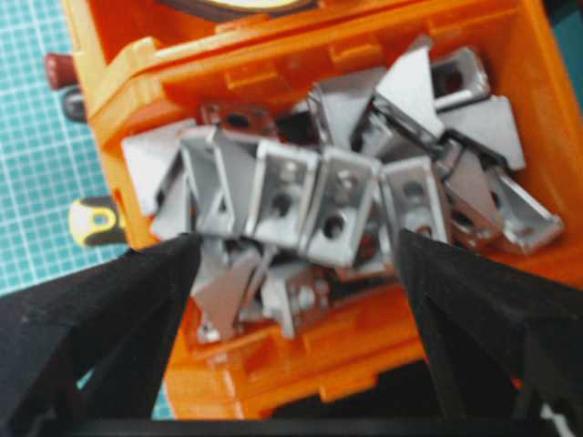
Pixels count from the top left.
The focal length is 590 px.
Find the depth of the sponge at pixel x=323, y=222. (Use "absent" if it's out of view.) absent
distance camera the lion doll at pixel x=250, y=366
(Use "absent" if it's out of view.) absent
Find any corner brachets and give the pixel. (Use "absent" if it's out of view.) x=319, y=201
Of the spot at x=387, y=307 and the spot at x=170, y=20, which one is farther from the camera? The spot at x=170, y=20 is further away.
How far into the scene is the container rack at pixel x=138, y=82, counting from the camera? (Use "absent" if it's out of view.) The container rack at pixel x=138, y=82 sits about 7.7 in away.
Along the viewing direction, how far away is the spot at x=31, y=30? Roughly 18.3 in from the viewpoint.
